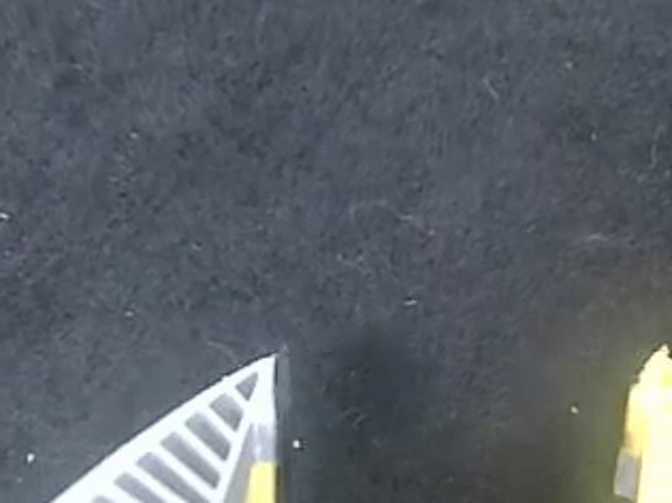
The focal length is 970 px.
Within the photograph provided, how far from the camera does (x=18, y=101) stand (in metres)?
0.13

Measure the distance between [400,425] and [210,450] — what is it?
0.04 meters

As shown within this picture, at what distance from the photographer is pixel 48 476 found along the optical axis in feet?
0.45

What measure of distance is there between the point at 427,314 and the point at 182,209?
38 mm

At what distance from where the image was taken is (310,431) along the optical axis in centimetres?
13.9

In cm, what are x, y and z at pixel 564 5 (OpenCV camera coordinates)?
(3.2, -3.5, 13.7)

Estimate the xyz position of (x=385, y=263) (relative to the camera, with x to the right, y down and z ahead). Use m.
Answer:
(0.007, 0.002, 0.138)

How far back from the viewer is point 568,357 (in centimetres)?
14.1

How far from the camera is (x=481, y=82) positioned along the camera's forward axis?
0.449ft

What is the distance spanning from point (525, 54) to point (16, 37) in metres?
0.07

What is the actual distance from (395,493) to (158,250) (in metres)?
0.05

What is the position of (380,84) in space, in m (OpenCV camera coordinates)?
(0.006, -0.024, 0.136)

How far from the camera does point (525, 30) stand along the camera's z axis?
0.14m

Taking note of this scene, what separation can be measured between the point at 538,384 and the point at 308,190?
4.4cm

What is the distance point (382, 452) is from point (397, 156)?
4.3 centimetres

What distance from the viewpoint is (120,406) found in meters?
0.14

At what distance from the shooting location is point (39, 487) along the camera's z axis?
0.14m

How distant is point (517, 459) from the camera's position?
142 mm
